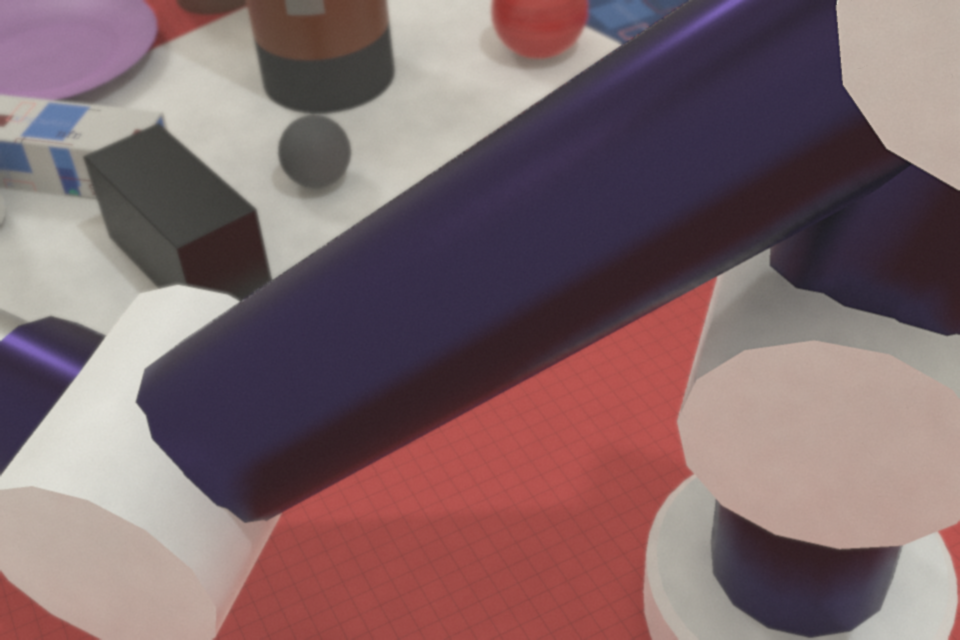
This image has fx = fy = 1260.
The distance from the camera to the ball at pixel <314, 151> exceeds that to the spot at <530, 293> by 0.366 m.
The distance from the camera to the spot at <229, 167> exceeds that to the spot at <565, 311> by 0.414 m.
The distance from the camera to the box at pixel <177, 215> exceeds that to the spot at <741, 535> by 0.183 m.
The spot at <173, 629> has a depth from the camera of 0.444 m.
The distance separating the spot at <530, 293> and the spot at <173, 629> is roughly 0.191 m.
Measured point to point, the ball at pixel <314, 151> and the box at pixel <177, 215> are 0.106 m apart.
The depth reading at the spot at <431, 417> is 0.394 m.
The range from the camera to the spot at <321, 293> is 0.387 m.
